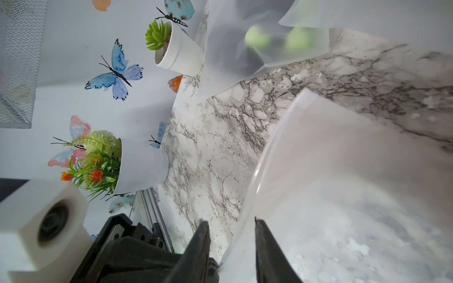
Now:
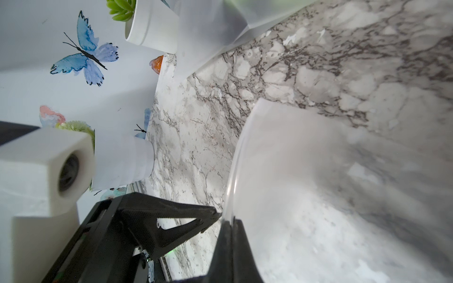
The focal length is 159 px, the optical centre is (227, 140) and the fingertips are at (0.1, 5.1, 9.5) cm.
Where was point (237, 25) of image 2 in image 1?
[256, 64]
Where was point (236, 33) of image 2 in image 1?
[255, 69]
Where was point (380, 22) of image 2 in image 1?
[358, 73]
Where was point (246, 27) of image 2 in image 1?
[263, 65]
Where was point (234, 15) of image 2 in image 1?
[254, 57]
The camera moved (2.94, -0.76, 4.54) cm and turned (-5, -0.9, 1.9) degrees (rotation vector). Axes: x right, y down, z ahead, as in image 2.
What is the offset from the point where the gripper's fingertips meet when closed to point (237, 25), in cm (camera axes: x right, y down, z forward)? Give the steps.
In image 1: (256, 64)
Lens distortion: small
Without the rotation = (256, 64) rotated by (5, 0.9, -1.9) degrees = (257, 45)
Disparity in x = 257 − 237 = 20 px
Pixels from centre = 257 − 227 = 30 px
Depth = (focal length × move right − pixels from centre × move ahead) ÷ disparity = (159 × 2.94 − 30 × 4.54) ÷ 20 = (467.46 − 136.2) ÷ 20 = 331.26 ÷ 20 = 16.6 cm
Right of the camera ≈ 1.0 cm
Down from the camera ≈ -11.3 cm
Offset = (right, down, depth) − fingertips = (1.0, -11.3, 16.6) − (0.1, 5.1, 9.5) = (0.9, -16.4, 7.1) cm
Between the fingers? no
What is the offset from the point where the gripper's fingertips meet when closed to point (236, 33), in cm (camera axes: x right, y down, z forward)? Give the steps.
In image 1: (255, 69)
Lens distortion: small
Without the rotation = (255, 69) rotated by (5, 0.9, -1.9) degrees = (256, 50)
Disparity in x = 256 − 236 = 20 px
Pixels from centre = 256 − 227 = 29 px
Depth = (focal length × move right − pixels from centre × move ahead) ÷ disparity = (159 × 2.94 − 29 × 4.54) ÷ 20 = (467.46 − 131.66) ÷ 20 = 335.8 ÷ 20 = 16.8 cm
Right of the camera ≈ 0.9 cm
Down from the camera ≈ -10.6 cm
Offset = (right, down, depth) − fingertips = (0.9, -10.6, 16.8) − (0.1, 5.1, 9.5) = (0.8, -15.7, 7.3) cm
Between the fingers? no
